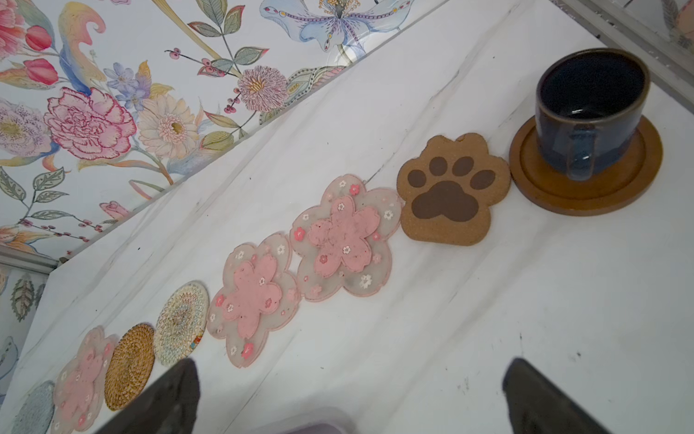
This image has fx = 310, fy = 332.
Is there a brown paw in this image?
Answer:
yes
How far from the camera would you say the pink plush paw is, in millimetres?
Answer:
not in the image
